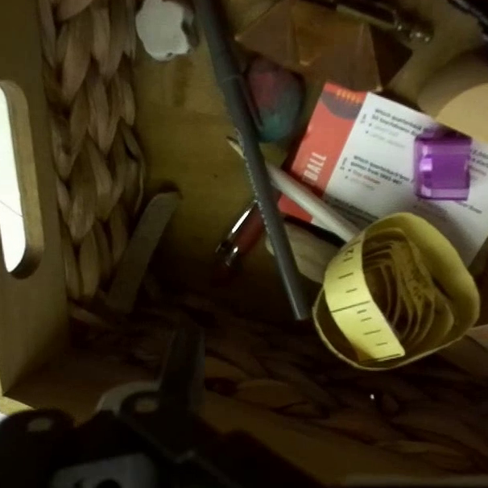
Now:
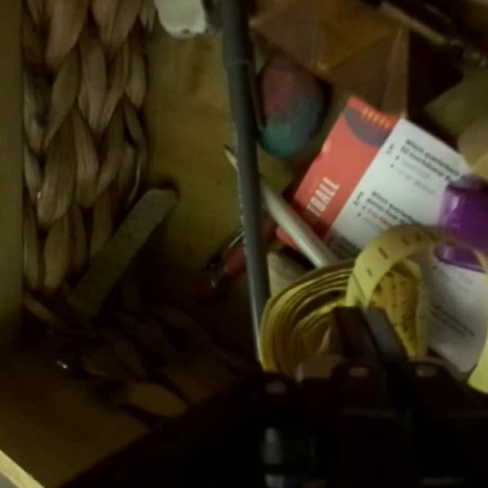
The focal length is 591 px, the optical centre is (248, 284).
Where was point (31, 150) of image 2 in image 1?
[60, 178]
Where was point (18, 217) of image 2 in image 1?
[57, 237]
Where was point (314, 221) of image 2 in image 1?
[311, 188]
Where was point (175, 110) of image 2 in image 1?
[166, 122]
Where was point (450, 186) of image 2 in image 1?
[417, 138]
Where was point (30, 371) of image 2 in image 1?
[92, 369]
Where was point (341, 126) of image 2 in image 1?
[320, 107]
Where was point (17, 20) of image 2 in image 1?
[39, 67]
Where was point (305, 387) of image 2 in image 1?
on the gripper
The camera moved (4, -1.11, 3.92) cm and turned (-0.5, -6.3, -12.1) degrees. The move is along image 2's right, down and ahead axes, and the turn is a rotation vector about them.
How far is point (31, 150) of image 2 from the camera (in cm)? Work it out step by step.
Match in image 1: (60, 178)
Lens distortion: small
Corrected for the turn = (60, 178) rotated by (0.5, 6.3, 12.1) degrees = (155, 146)
Shift in x = 155 - 31 = 124 px
Pixels from centre = 155 - 248 = -93 px
Depth = (focal length * move right - pixels from centre * move ahead) / shift = (591 * 4 - (-93) * 3.92) / 124 = (2364 - (-364.56)) / 124 = 2728.56 / 124 = 22.0 cm
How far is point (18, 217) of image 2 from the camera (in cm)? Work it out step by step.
Match in image 1: (57, 237)
Lens distortion: small
Corrected for the turn = (57, 237) rotated by (0.5, 6.3, 12.1) degrees = (140, 202)
Shift in x = 140 - 18 = 122 px
Pixels from centre = 140 - 248 = -108 px
Depth = (focal length * move right - pixels from centre * move ahead) / shift = (591 * 4 - (-108) * 3.92) / 122 = (2364 - (-423.36)) / 122 = 2787.36 / 122 = 22.8 cm
